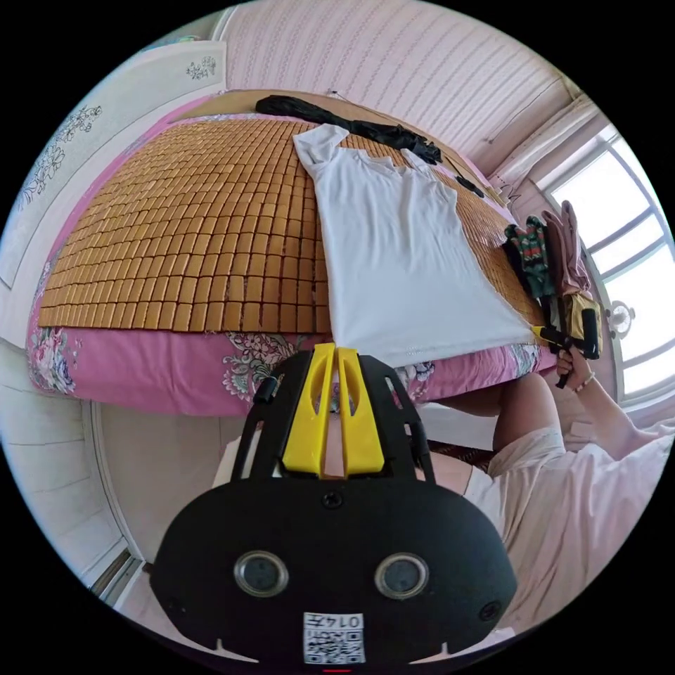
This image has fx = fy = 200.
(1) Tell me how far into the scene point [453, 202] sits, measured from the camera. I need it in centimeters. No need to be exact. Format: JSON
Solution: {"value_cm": 59}
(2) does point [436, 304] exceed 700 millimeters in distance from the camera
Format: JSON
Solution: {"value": false}
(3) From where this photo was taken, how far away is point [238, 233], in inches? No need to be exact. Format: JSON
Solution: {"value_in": 12}
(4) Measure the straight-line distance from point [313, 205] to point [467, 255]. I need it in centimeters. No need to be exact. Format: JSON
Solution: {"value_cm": 47}
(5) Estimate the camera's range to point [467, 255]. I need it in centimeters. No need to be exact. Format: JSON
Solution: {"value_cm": 50}
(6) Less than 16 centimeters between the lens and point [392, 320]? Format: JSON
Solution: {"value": false}
